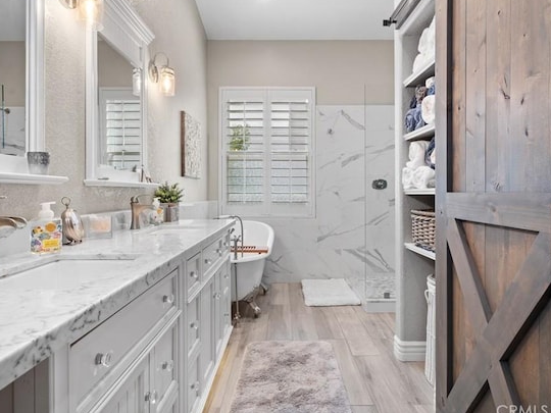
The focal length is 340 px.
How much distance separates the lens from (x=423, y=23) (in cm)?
209

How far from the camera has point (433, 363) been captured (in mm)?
1982

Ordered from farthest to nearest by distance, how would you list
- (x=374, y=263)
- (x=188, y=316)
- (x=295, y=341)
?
(x=374, y=263)
(x=295, y=341)
(x=188, y=316)

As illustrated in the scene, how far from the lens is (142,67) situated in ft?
7.61

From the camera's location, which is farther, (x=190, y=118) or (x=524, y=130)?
(x=190, y=118)

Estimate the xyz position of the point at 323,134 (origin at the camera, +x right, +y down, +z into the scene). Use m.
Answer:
(0.62, -0.93, 4.33)

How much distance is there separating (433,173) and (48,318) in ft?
6.39

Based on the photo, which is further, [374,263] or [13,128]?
[374,263]

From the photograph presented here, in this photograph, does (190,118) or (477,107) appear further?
(190,118)

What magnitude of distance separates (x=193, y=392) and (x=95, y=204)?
106 centimetres

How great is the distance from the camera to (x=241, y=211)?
437cm

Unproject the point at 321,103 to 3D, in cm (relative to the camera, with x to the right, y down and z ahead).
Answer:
(60, -132, 433)

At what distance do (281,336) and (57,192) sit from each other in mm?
1894

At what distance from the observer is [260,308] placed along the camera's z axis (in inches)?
133

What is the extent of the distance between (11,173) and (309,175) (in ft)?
11.3

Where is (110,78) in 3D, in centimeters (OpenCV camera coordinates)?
(-92, -72, 192)

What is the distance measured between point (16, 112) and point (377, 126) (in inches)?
138

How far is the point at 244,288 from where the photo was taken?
3101 mm

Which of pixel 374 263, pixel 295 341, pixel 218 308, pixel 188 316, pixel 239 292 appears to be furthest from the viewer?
pixel 374 263

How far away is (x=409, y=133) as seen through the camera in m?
2.19

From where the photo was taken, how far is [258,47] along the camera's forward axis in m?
4.36

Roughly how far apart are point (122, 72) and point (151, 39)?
54 centimetres

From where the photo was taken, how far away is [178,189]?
308cm
